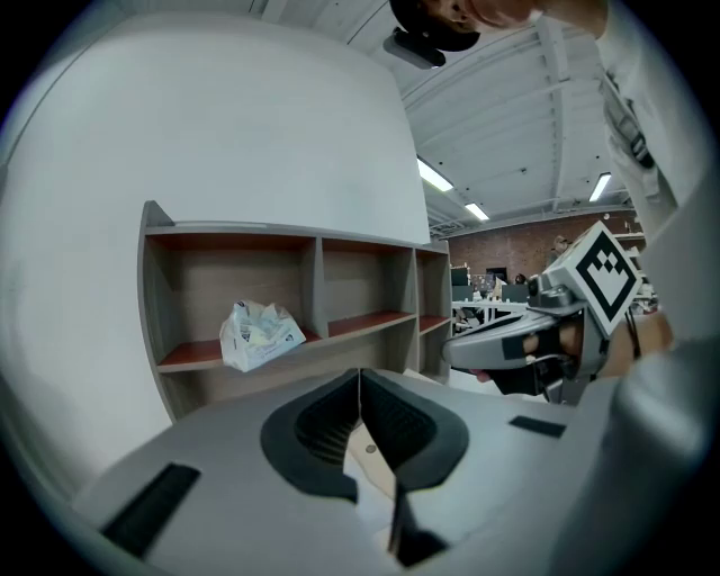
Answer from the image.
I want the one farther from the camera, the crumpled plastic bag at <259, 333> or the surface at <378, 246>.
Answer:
surface at <378, 246>
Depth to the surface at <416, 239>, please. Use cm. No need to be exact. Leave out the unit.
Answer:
73
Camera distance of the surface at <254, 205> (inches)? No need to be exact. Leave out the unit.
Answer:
14
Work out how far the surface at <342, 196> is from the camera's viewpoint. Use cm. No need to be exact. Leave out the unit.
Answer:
51
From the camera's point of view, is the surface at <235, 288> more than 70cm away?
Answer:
no
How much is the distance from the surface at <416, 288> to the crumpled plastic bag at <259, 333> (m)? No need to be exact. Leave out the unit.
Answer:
0.43
